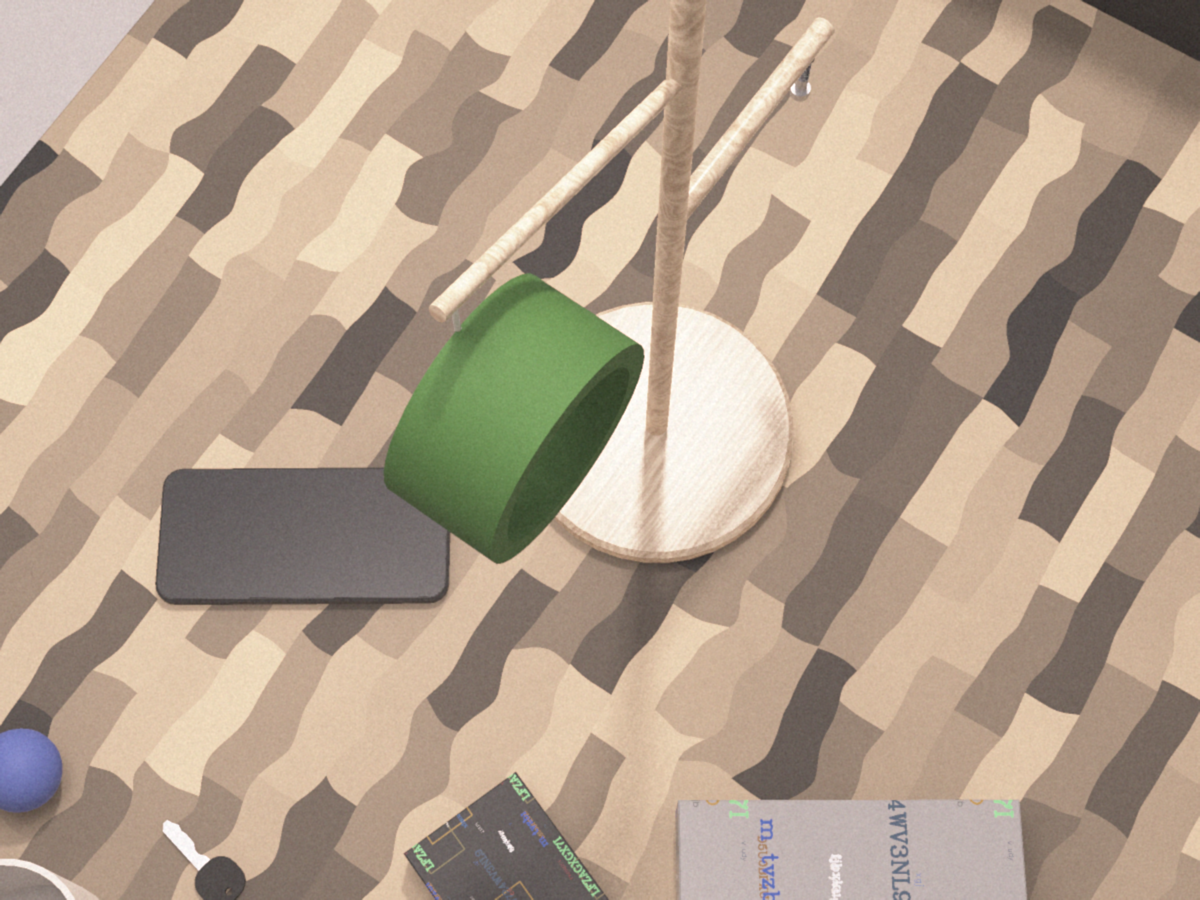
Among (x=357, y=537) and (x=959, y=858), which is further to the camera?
(x=357, y=537)

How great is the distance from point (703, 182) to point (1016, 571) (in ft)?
1.114

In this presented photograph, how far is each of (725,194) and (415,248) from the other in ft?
0.607

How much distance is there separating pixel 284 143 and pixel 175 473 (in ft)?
0.711

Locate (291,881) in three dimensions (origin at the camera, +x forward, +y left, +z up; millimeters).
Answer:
(990, 160, -224)

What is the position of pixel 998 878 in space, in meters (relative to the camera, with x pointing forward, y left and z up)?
(0.954, -0.199, -0.214)

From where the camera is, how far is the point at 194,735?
1016mm

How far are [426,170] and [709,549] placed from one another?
0.946 feet

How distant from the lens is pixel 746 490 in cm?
104.8

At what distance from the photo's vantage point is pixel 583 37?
1164mm

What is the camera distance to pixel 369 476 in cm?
105.8

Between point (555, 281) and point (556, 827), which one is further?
point (555, 281)

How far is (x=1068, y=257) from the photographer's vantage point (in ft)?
3.649

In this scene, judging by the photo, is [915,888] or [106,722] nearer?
[915,888]

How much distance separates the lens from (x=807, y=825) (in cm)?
96.3

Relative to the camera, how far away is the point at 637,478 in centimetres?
105.1

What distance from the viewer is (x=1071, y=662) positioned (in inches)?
40.53
